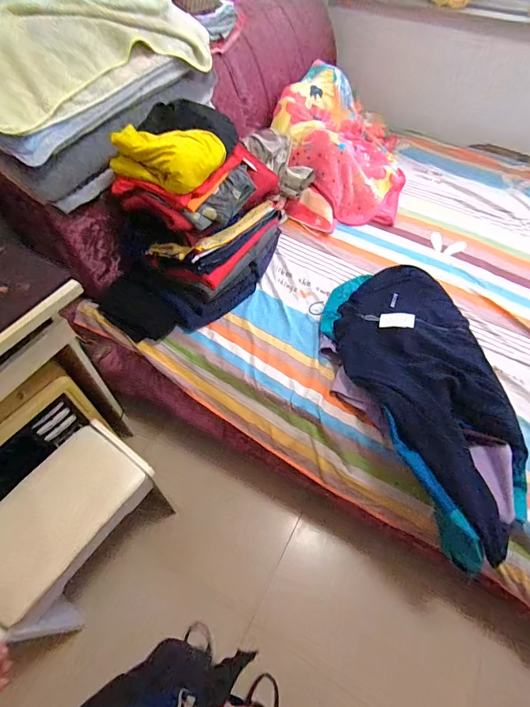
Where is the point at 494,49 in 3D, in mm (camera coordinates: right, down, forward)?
(1048, -1388, 1604)

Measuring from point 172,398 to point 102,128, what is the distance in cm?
76.2

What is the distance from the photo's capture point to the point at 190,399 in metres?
1.087

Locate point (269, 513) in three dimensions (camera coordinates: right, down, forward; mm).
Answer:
(14, 496, 1091)

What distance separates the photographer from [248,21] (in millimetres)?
1271

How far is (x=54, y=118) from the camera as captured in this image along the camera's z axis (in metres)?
0.796

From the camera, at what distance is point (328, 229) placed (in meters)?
1.358

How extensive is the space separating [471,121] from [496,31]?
14.06 inches

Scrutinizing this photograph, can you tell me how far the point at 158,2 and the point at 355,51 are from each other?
1.251 metres

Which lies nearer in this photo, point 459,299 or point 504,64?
point 459,299

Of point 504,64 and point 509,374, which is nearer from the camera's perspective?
point 509,374

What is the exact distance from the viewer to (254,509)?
1.099 meters

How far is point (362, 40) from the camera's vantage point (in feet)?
5.827

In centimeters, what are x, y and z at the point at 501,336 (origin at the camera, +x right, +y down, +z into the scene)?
(73.0, -5.1, 108.4)

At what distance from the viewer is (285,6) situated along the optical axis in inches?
55.37

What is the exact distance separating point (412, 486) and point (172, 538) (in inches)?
28.51

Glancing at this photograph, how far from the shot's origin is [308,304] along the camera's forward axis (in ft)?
3.745

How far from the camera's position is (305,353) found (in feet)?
3.425

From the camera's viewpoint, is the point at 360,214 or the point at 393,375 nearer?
the point at 393,375

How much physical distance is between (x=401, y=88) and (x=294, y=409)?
6.251 feet

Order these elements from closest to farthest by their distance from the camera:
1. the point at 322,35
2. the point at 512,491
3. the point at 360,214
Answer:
1. the point at 512,491
2. the point at 360,214
3. the point at 322,35

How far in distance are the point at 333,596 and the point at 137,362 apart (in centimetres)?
92.7

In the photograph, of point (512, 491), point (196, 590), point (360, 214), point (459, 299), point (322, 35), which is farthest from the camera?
point (322, 35)
